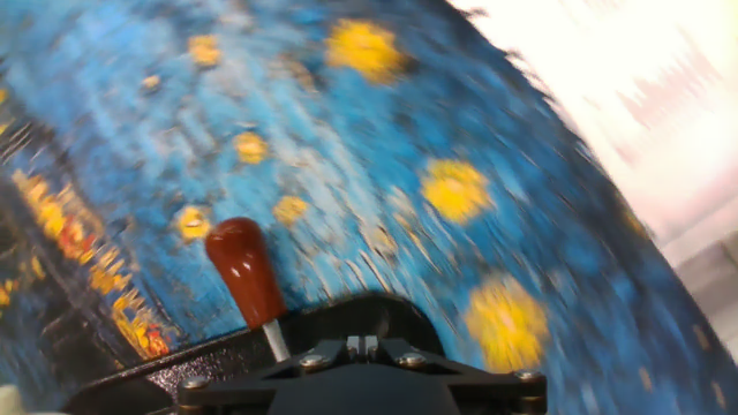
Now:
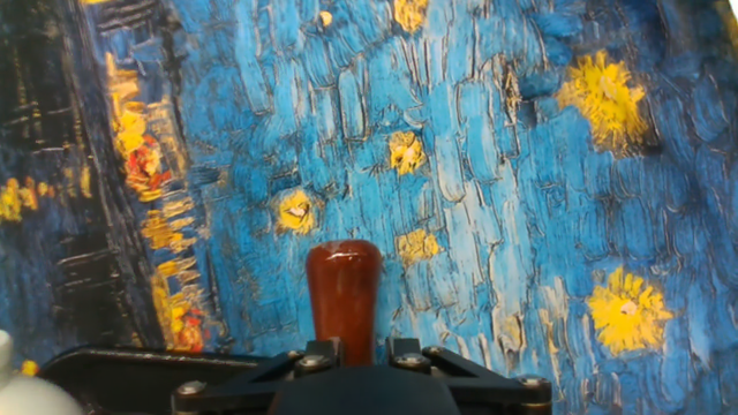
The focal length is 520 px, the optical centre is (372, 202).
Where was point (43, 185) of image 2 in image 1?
[8, 282]
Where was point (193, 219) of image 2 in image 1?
[123, 261]
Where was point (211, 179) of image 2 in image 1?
[123, 226]
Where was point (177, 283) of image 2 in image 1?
[131, 311]
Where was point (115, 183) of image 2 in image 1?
[59, 259]
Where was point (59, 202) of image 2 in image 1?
[24, 290]
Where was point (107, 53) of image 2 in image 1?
[16, 171]
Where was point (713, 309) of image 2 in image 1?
[510, 160]
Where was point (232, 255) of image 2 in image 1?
[162, 274]
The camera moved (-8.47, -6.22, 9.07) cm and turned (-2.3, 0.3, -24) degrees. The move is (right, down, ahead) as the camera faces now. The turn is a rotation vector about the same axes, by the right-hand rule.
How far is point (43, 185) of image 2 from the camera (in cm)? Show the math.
Match in image 1: (8, 282)
Lens distortion: small
Corrected for the turn = (8, 282) rotated by (2.3, -0.3, 24) degrees = (7, 106)
Parallax in y = 106 - 185 = -79 px
Pixels from centre = 106 - 202 = -96 px
Depth = (focal length × move down - pixels from centre × move ahead) / parallax = (520 × (-6.22) - (-96) × 9.07) / (-79) = (-3234.4 - (-870.72)) / (-79) = -2363.68 / (-79) = 29.9 cm
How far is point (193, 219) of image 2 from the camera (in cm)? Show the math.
Match in image 1: (123, 261)
Lens distortion: small
Corrected for the turn = (123, 261) rotated by (2.3, -0.3, 24) degrees = (121, 134)
Parallax in y = 134 - 219 = -85 px
Pixels from centre = 134 - 202 = -68 px
Depth = (focal length × move down - pixels from centre × move ahead) / parallax = (520 × (-6.22) - (-68) × 9.07) / (-85) = (-3234.4 - (-616.76)) / (-85) = -2617.64 / (-85) = 30.8 cm
